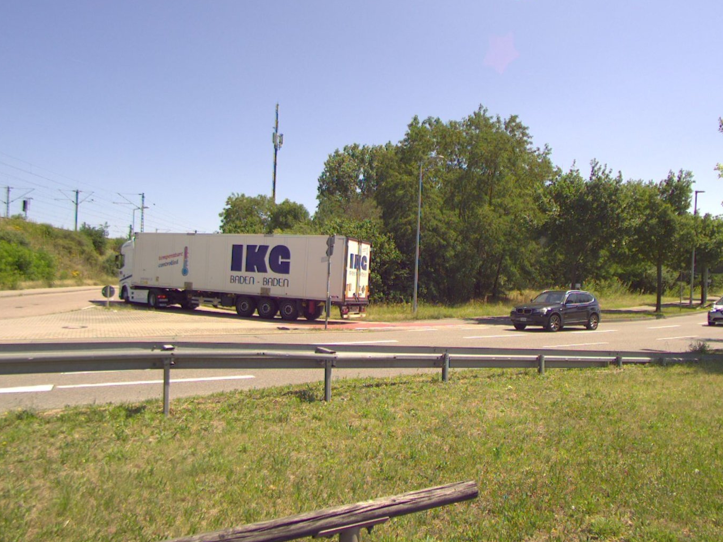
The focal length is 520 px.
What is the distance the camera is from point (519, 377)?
8281mm

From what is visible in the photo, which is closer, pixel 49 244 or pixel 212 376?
pixel 212 376

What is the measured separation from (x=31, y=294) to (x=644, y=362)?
3236 cm

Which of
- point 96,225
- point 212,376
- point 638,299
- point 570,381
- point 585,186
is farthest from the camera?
point 96,225

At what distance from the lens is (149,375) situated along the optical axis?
345 inches

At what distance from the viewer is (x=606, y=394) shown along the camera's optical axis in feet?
22.8

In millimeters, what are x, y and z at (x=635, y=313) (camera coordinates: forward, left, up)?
(31085, -16313, -2430)

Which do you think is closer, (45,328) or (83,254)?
(45,328)

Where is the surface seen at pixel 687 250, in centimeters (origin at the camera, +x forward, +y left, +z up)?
(4224, -2628, 155)

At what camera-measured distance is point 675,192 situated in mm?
34772

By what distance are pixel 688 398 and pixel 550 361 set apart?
8.14 feet

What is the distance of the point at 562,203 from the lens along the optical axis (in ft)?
94.7

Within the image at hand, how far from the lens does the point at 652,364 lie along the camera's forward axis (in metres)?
9.65

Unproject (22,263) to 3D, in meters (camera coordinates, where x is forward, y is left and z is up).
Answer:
(40.95, 26.46, 0.53)

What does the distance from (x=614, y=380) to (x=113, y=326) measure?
1529 cm

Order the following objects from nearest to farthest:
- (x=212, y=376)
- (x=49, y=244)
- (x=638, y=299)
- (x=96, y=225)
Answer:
(x=212, y=376) → (x=638, y=299) → (x=49, y=244) → (x=96, y=225)

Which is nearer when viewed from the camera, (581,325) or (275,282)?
(581,325)

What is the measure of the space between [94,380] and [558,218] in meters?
24.2

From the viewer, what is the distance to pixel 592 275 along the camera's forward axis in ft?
168

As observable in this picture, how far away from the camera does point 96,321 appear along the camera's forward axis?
18944mm

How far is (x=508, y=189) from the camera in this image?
39.0m

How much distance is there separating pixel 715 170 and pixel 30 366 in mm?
14665

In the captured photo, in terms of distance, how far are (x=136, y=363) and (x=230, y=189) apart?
4891 centimetres
